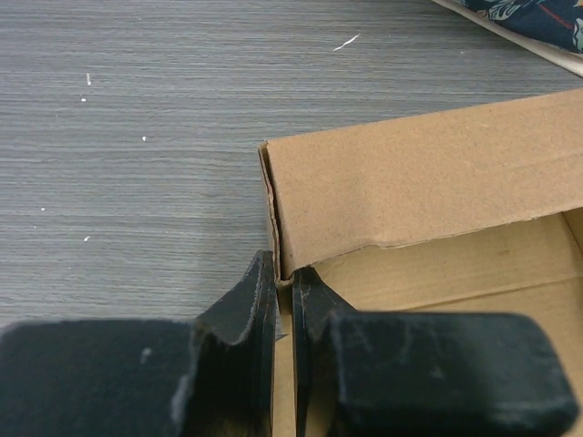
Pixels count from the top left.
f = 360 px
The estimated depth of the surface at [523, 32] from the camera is 23.6 cm.
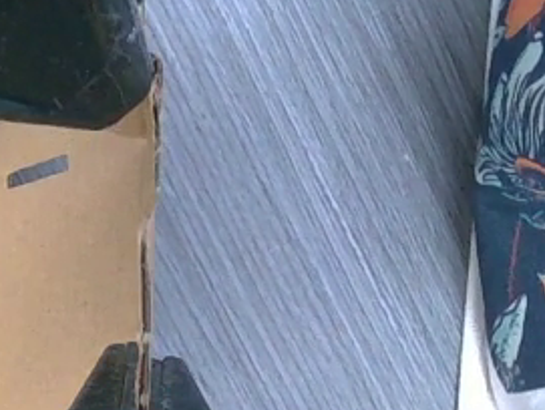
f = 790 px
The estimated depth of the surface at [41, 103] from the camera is 10.2 cm.
